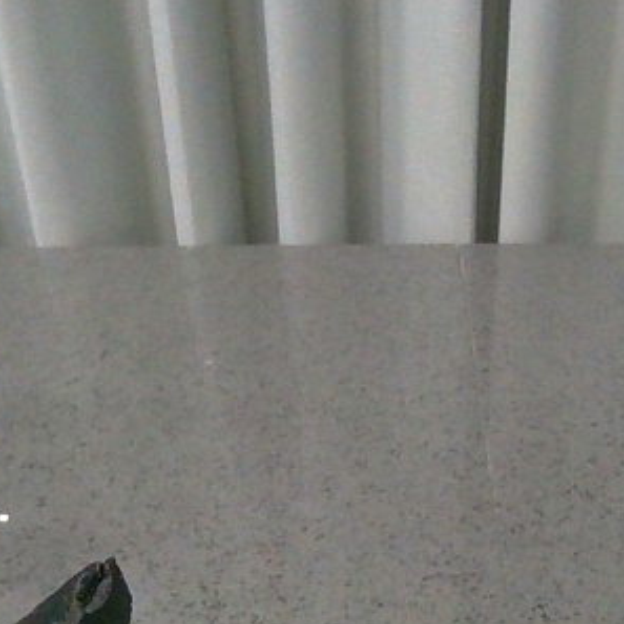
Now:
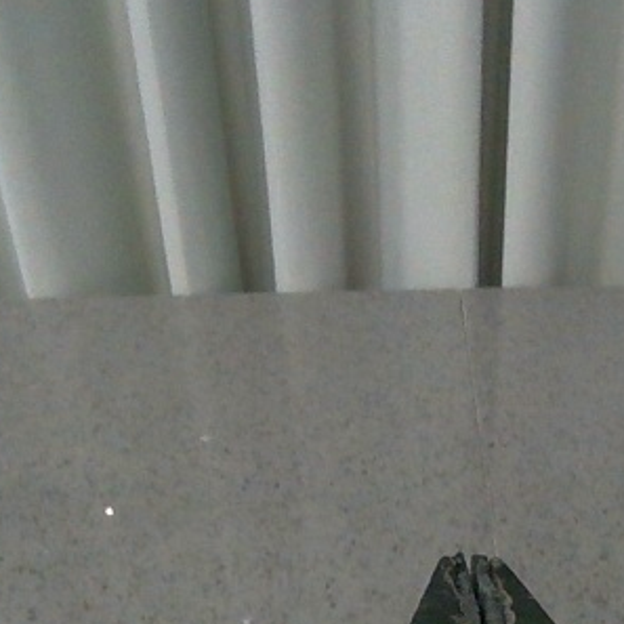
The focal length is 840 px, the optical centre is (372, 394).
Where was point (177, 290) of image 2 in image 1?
[183, 242]
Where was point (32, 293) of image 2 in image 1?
[42, 242]
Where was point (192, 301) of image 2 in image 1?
[197, 251]
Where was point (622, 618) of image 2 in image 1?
[608, 510]
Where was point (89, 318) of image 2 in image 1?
[97, 264]
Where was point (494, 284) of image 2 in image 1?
[491, 240]
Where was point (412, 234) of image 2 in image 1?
[412, 190]
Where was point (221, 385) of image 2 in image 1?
[225, 319]
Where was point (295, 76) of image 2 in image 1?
[301, 30]
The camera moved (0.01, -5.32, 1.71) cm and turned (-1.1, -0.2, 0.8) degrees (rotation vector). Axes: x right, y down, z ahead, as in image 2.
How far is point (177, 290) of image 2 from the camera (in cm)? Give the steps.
In image 1: (183, 242)
Lens distortion: small
Corrected for the turn = (183, 242) rotated by (1.1, 0.2, -0.8) degrees = (183, 228)
Disparity in y = 228 - 290 = -62 px
Pixels from centre = 228 - 394 = -166 px
Depth = (focal length * move down - pixels from centre * move ahead) / disparity = (840 * (-5.32) - (-166) * 1.71) / (-62) = (-4468.8 - (-283.86)) / (-62) = -4184.94 / (-62) = 67.5 cm
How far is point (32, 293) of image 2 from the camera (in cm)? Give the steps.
In image 1: (42, 242)
Lens distortion: small
Corrected for the turn = (42, 242) rotated by (1.1, 0.2, -0.8) degrees = (42, 230)
Disparity in y = 230 - 293 = -63 px
Pixels from centre = 230 - 394 = -164 px
Depth = (focal length * move down - pixels from centre * move ahead) / disparity = (840 * (-5.32) - (-164) * 1.71) / (-63) = (-4468.8 - (-280.44)) / (-63) = -4188.36 / (-63) = 66.5 cm
